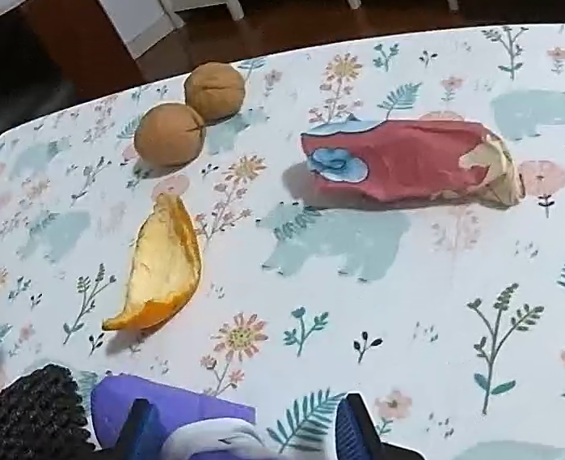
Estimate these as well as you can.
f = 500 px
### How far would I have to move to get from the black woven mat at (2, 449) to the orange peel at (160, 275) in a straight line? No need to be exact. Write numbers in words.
Ten centimetres

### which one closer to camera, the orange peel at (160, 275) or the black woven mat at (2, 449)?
The black woven mat

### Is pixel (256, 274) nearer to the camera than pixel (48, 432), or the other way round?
Pixel (48, 432)

